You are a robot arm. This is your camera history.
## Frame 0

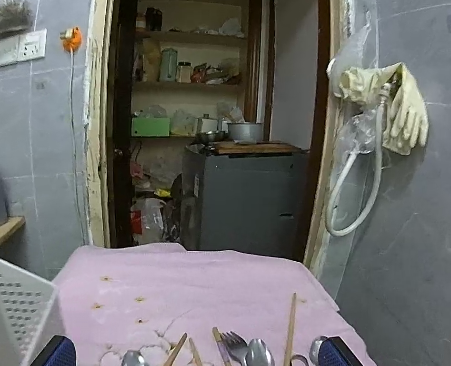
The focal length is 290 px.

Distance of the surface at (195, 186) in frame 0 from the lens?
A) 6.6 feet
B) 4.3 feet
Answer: B
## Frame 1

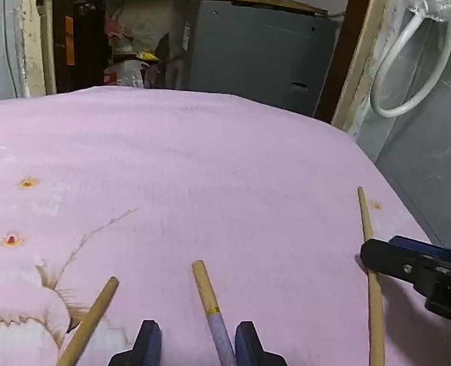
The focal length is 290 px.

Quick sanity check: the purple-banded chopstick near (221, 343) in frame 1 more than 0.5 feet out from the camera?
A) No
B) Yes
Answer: A
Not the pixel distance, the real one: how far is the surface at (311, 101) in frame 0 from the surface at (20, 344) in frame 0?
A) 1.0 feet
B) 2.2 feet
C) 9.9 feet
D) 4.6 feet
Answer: D
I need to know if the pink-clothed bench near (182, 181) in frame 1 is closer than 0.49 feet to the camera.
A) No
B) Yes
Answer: A
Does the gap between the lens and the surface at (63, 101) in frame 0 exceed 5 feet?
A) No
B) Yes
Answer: A
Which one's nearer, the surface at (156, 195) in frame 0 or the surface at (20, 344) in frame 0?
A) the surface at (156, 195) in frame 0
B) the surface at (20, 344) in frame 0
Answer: B
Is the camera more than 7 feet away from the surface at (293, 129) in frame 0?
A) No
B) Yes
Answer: A
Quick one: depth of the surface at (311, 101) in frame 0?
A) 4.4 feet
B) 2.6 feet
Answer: A
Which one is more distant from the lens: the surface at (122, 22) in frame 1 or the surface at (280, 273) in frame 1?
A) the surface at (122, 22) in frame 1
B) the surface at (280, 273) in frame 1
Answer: A
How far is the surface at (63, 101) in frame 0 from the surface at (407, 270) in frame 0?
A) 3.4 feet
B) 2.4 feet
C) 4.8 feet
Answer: A
